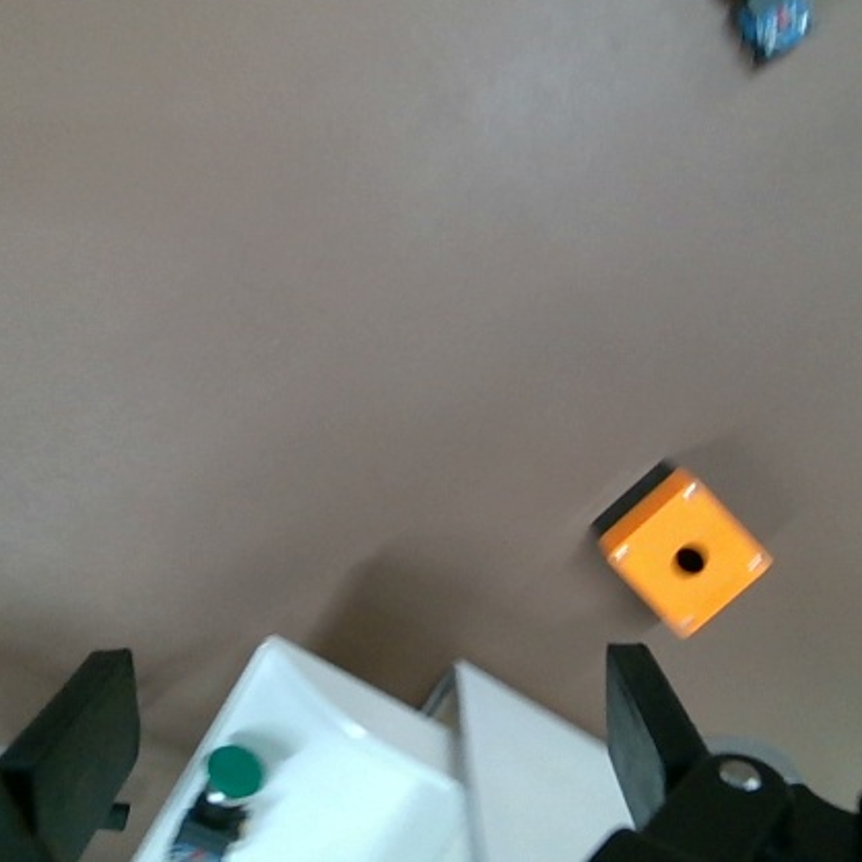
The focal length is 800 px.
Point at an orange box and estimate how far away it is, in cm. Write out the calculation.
Position in the image: (669, 537)
Endpoints: (628, 493), (729, 602)
Apparent span = √((729 − 628)² + (602 − 493)²) = 149 px
Real span ≈ 9.7 cm
Distance = focal length × real span ÷ apparent span = 800 × 9.7 ÷ 149 = 52.1 cm
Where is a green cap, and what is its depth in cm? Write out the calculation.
Position in the image: (234, 768)
Endpoints: (209, 772), (262, 772)
Apparent span = 262 − 209 = 53 px
Real span ≈ 3.3 cm
Distance = focal length × real span ÷ apparent span = 800 × 3.3 ÷ 53 = 49.8 cm
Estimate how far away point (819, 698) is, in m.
0.590
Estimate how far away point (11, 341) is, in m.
0.555
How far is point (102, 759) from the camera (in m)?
0.133
